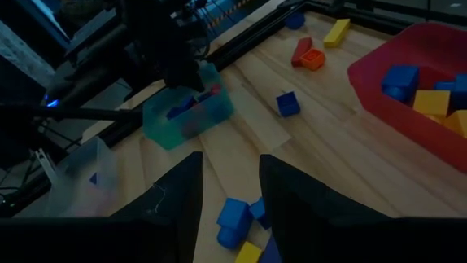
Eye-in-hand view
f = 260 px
(1) Along the approach axis only, how far from the fingertips to the orange cube seen at (312, 59)?
Solution: approximately 40.2 centimetres
(2) In gripper-forward terms, how far away is the blue cube seen at (289, 107) from the tips?
Solution: approximately 32.1 centimetres
(3) From the wrist camera, does the blue cube seen at (289, 107) show up left or right of the gripper?
Solution: right
